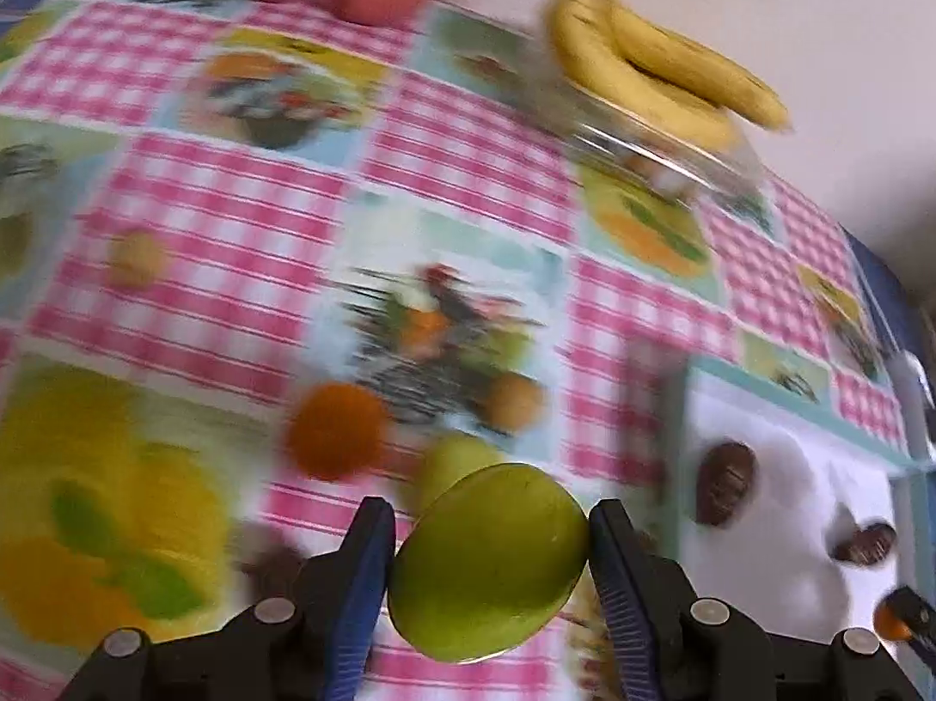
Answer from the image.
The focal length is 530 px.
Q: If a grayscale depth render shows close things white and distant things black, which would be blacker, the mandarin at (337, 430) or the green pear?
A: the mandarin
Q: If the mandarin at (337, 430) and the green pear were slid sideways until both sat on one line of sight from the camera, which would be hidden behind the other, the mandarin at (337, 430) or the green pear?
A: the mandarin
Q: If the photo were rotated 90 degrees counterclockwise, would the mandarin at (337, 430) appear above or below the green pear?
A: below
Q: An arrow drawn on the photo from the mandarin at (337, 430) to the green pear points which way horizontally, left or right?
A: right
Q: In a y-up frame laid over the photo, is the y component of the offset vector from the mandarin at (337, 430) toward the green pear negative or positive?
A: negative
